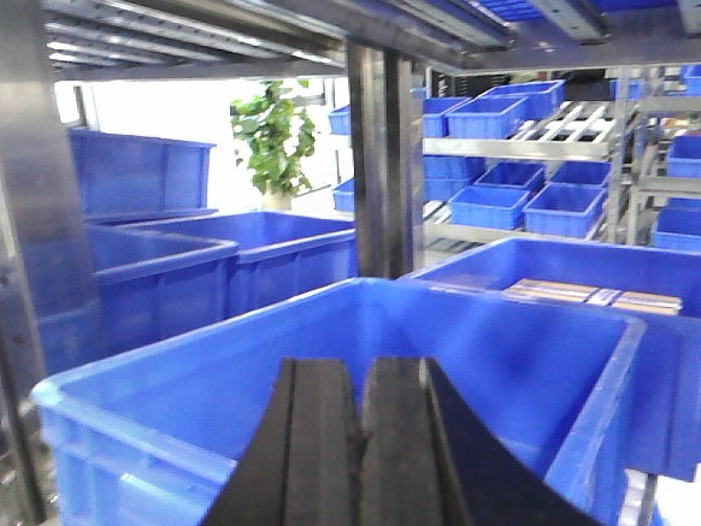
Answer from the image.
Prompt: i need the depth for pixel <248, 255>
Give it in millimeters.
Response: 859 mm from the camera.

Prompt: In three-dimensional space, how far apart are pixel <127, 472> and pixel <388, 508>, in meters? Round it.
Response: About 0.29 m.

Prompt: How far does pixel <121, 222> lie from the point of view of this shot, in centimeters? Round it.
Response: 122 cm, roughly.

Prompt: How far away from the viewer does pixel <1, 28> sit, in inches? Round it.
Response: About 16 in.

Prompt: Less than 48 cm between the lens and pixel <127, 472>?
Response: Yes

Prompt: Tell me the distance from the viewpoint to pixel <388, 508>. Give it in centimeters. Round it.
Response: 8 cm.

